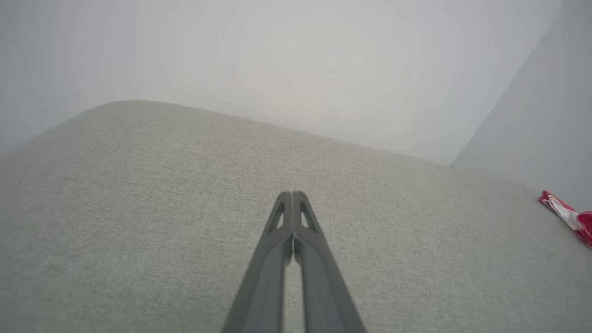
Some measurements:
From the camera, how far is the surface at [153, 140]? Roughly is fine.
Roughly 32 cm.
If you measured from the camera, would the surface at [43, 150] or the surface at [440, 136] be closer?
The surface at [43, 150].
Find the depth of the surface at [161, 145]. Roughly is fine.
Roughly 32 cm.
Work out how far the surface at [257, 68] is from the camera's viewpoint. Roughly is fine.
Roughly 59 cm.
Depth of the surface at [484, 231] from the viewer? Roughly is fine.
Roughly 30 cm.
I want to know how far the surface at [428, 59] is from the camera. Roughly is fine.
Roughly 57 cm.
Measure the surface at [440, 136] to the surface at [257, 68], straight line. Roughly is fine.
Roughly 58 cm.
